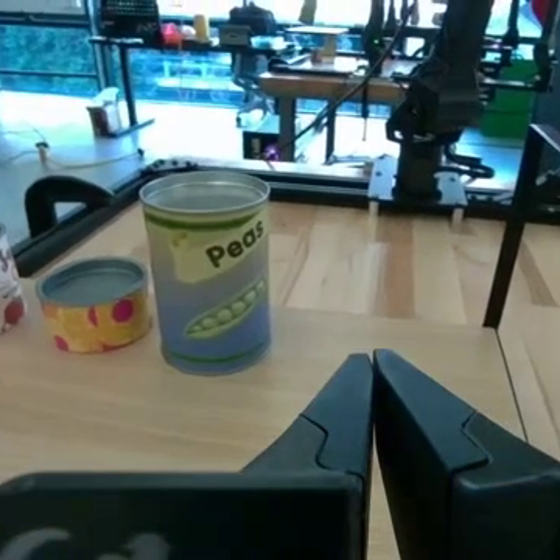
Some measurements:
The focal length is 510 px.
> Check whether the low yellow-red can measures more than 0.04 m from side to side. Reply YES or NO.
YES
> the depth at the low yellow-red can? Round it.
0.29 m
